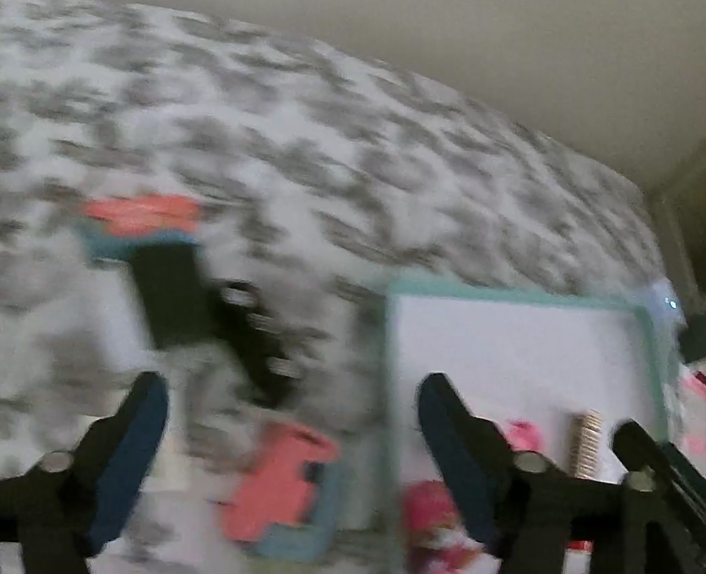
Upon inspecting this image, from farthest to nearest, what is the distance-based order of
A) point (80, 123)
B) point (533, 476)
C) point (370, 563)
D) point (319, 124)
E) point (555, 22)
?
point (555, 22), point (319, 124), point (80, 123), point (370, 563), point (533, 476)

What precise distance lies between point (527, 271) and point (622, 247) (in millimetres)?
192

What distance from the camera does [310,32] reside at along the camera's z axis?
410mm

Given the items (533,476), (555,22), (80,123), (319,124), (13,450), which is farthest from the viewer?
(555,22)

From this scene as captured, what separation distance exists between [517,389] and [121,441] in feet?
0.90

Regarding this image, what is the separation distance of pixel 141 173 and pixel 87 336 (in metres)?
0.12

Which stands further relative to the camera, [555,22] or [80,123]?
[555,22]

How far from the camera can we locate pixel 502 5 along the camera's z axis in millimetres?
365

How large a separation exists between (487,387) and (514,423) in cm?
4.1

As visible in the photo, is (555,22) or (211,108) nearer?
(211,108)

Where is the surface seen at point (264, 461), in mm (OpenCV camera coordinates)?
(-42, 88, 193)

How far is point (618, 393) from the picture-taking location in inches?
12.62

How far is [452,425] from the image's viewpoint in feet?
0.31

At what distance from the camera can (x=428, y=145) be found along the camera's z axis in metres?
0.36

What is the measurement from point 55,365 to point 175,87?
242 mm

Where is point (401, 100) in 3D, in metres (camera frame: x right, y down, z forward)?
(0.053, -0.181, 0.380)

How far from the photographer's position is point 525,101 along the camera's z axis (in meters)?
0.47

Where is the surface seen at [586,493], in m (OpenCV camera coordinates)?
(0.052, 0.044, 0.071)

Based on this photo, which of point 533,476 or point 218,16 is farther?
point 218,16

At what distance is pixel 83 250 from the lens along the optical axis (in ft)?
0.72

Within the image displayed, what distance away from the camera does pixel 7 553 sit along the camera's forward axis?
0.434ft

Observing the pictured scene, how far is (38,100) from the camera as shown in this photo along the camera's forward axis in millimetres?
250

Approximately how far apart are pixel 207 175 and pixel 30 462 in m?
0.22
